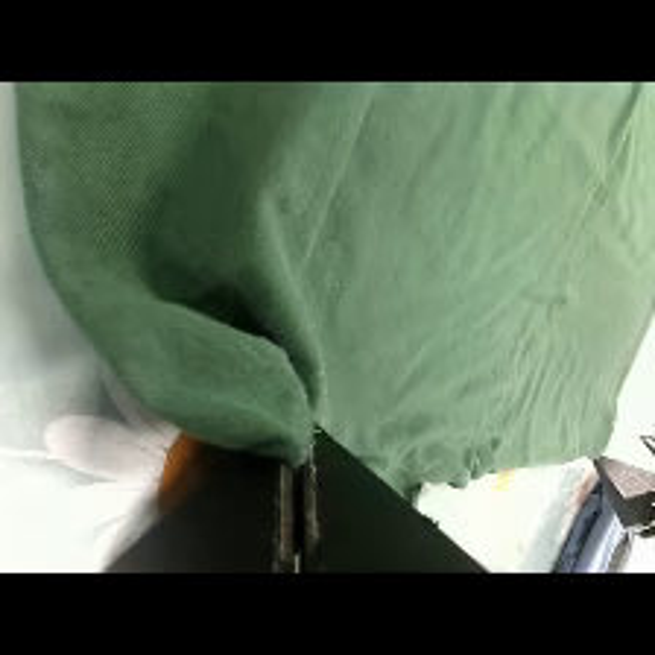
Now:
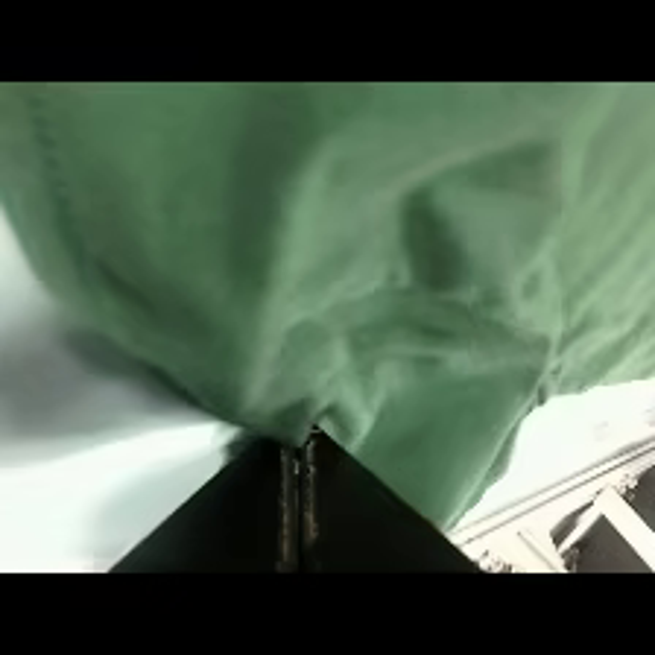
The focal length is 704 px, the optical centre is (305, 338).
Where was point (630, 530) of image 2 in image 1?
out of view
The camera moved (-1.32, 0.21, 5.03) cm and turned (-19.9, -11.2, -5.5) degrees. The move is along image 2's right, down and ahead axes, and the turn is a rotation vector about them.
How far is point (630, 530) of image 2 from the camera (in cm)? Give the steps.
In image 1: out of view, so can't triangulate
Depth ~ 50.2 cm
